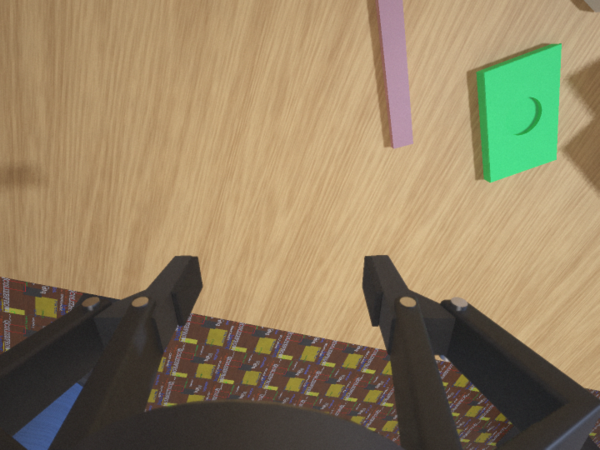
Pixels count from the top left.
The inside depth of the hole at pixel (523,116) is 4 millimeters.
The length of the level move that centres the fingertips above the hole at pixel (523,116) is 217 millimeters.
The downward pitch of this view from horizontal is 62 degrees.
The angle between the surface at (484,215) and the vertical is 90 degrees.
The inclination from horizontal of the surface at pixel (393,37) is 0 degrees.
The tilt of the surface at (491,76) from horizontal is 0 degrees.
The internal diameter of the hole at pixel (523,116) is 31 millimeters.
